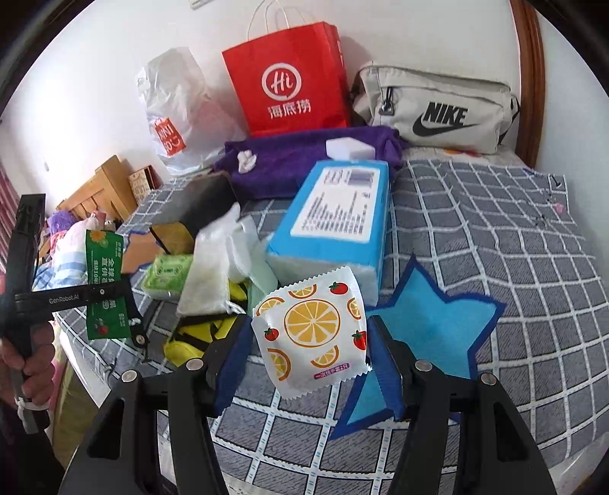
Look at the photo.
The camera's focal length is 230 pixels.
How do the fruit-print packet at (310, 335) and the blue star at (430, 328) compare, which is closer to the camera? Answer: the fruit-print packet
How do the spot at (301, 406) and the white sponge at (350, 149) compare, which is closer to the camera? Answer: the spot at (301, 406)
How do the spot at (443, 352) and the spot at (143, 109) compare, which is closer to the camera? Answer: the spot at (443, 352)
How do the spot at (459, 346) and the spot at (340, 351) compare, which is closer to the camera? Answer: the spot at (340, 351)
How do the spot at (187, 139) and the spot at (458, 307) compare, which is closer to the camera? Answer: the spot at (458, 307)
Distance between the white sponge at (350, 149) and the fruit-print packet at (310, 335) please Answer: approx. 29.9 centimetres
